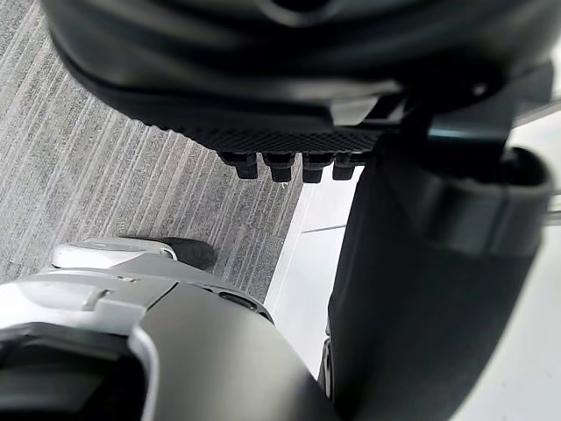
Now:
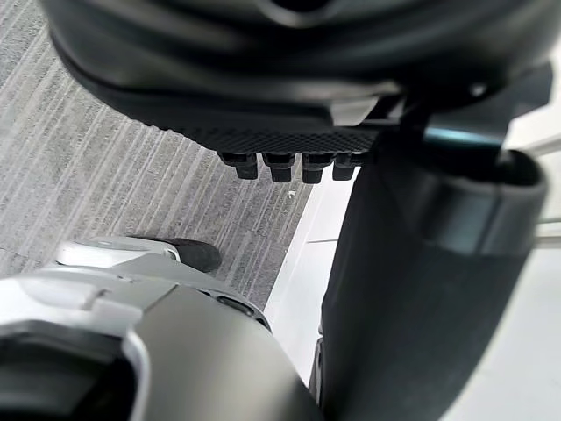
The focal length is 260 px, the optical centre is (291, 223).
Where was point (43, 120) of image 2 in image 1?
[26, 125]
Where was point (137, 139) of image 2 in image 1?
[121, 137]
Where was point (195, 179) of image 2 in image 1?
[184, 175]
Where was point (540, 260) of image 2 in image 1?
hidden
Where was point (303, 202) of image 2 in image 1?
[297, 191]
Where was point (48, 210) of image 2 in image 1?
[39, 216]
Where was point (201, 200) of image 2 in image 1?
[192, 196]
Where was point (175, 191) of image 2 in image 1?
[165, 188]
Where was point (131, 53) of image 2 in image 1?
on the gripper
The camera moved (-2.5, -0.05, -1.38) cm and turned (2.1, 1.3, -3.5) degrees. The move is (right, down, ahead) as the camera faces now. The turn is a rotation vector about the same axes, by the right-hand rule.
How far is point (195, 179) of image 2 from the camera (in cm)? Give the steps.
In image 1: (184, 175)
Lens distortion: small
With the camera's turn undone = (184, 175) rotated by (-2.1, -1.3, 3.5) degrees = (181, 178)
Disparity in x = 181 - 195 = -14 px
Pixels from centre = 181 - 291 = -110 px
Depth = (focal length * move right - pixels from centre * move ahead) / disparity = (260 * (-2.5) - (-110) * (-1.38)) / (-14) = (-650 - 151.8) / (-14) = -801.8 / (-14) = 57.3 cm
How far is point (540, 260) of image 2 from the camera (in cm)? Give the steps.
In image 1: hidden, so can't triangulate
Estimated depth ≈ 16.1 cm
